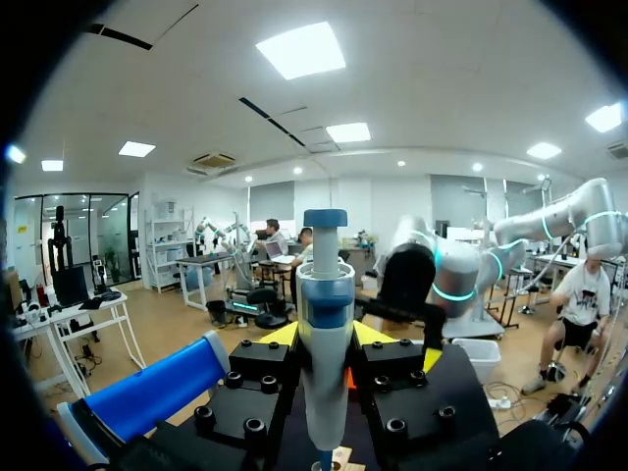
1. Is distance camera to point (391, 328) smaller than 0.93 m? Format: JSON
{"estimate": false}
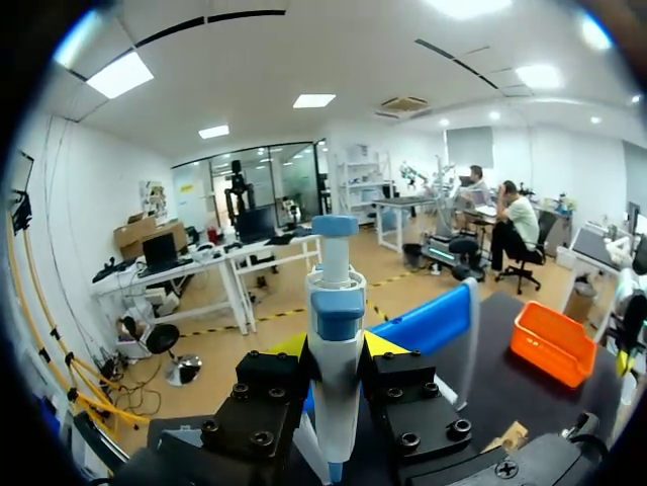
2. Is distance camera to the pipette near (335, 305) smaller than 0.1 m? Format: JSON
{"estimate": true}
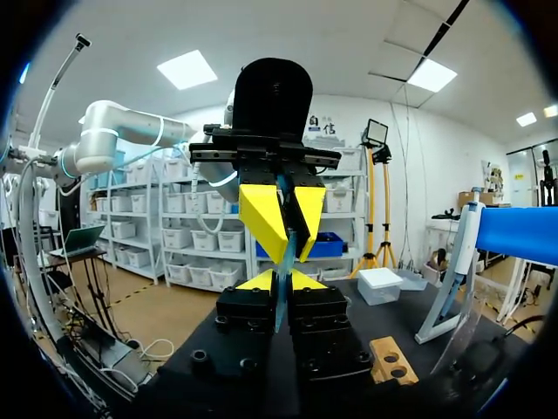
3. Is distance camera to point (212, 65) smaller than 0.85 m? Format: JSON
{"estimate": false}
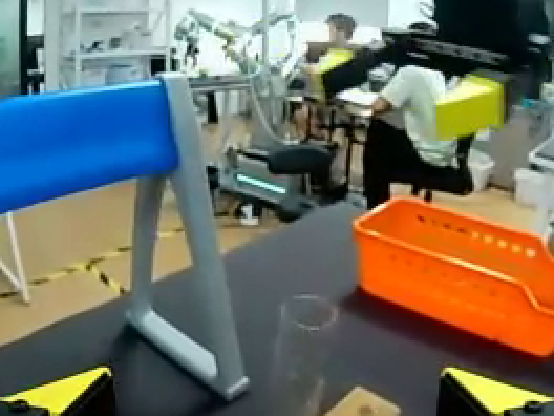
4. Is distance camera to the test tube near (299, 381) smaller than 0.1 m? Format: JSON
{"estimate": false}
